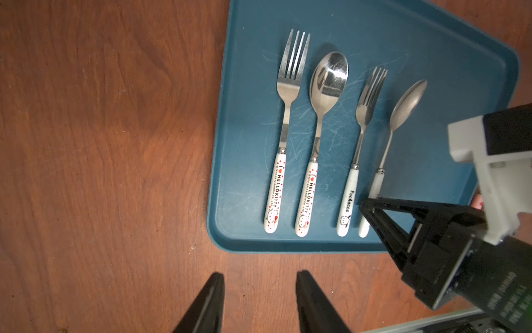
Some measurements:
Query: Does the Pochacco fork at [363, 115] appear on the left or right relative to the tool tip?
Result: right
Query: What is the forward (approach-axis) distance from the jaw tips to the Pochacco fork at [363, 115]?
Result: 14.5cm
Query: Determine the left-right offset of the Hello Kitty fork at [288, 94] from the fingertips.
Result: right by 2.3cm
Query: how far from the blue tray at [431, 43] are the gripper tips right now
Result: 28.5cm
